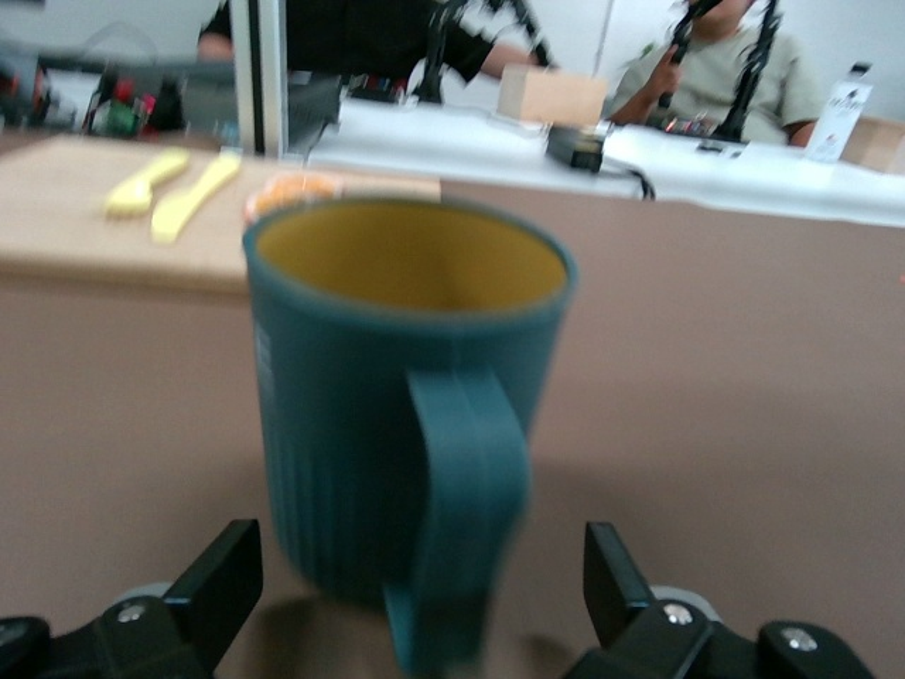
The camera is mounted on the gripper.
The remaining forward travel before the fingers are even with the cutting board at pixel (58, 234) is 14.7 centimeters.
Horizontally, the cutting board is offset from the gripper to the left.
Aligning the claw with the cup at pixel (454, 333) in the gripper's frame takes 1.0 centimeters right and 7.0 centimeters up.
Pointing the TCP at the cutting board means moving it in the image up.
The camera sees the cup at a depth of 9.8 centimeters.
